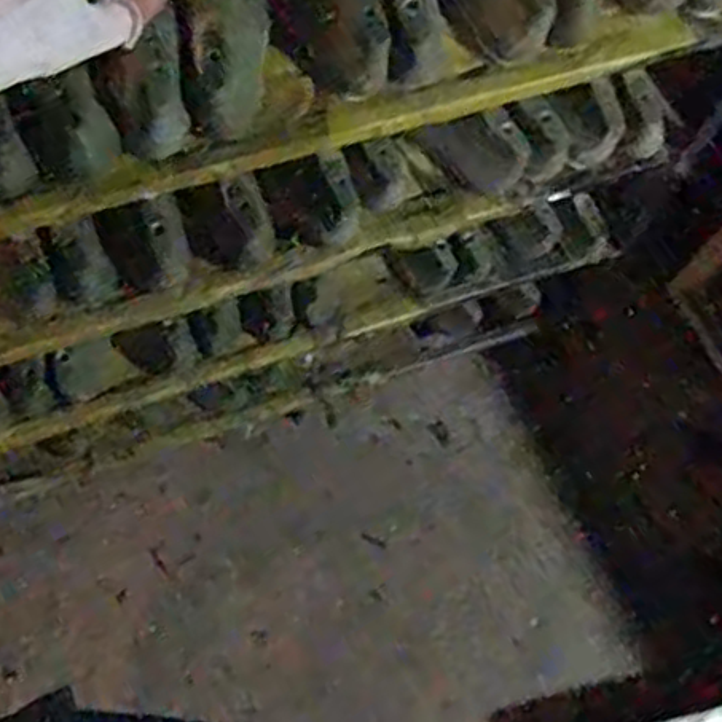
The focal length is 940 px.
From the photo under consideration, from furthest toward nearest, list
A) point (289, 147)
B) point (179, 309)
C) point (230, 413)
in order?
point (230, 413), point (179, 309), point (289, 147)

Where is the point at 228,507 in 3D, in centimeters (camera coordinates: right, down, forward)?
(-21.2, 23.2, 151.5)

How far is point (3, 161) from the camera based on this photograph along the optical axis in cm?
72.6

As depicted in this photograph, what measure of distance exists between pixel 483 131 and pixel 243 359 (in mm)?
419

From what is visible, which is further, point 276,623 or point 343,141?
point 276,623

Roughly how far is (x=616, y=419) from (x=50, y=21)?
1.22 metres

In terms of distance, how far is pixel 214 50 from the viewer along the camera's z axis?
0.75 meters

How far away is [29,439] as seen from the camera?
117.3cm

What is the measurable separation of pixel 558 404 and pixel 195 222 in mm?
807

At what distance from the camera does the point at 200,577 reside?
150.0 cm

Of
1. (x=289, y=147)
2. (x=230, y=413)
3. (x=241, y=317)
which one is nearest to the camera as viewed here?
(x=289, y=147)

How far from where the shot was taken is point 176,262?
962 mm

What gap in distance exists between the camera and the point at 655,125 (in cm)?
105.7

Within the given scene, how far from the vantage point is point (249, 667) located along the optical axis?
1.48 m

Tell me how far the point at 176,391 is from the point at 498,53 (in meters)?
0.59

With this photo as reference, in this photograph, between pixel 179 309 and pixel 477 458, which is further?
pixel 477 458

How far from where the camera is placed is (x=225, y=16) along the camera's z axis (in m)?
0.74

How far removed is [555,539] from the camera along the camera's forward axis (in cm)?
156.6

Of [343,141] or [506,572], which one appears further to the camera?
[506,572]

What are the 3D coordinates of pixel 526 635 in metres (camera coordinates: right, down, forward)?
(0.253, 0.419, 1.507)

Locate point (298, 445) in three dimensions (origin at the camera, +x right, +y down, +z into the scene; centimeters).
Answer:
(-10.1, 13.4, 152.6)

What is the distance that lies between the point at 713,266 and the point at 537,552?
1.799 ft

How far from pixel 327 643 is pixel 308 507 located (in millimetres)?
207
